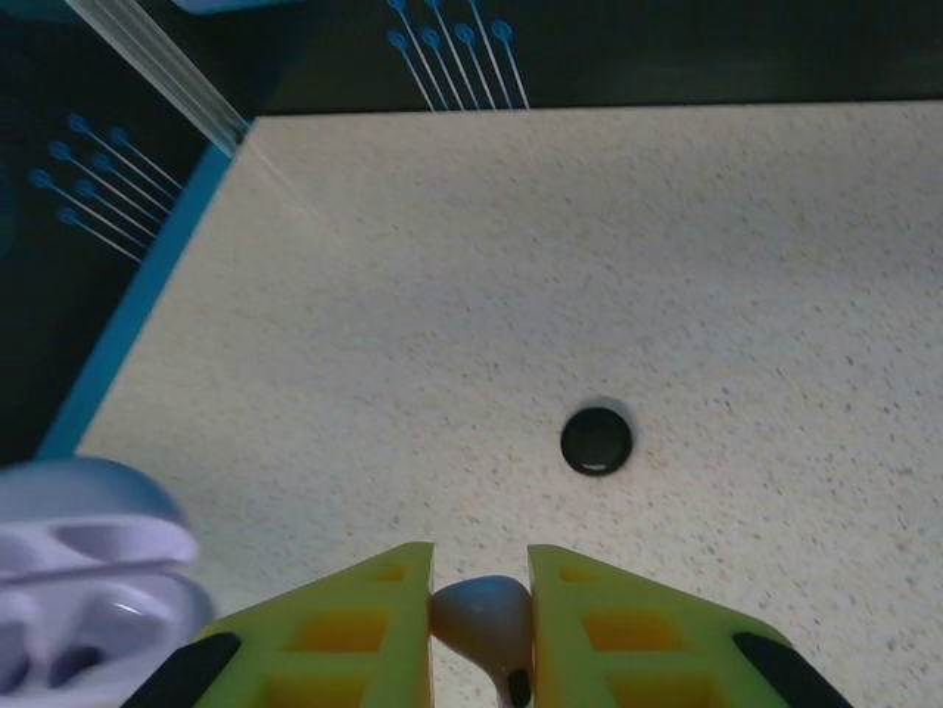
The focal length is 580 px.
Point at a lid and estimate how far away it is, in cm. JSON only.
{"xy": [80, 515], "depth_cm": 9.4}
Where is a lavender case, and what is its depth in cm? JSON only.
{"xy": [96, 611], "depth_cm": 9.7}
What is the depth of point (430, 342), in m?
0.495
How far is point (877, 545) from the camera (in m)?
0.327
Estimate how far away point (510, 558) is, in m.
0.398
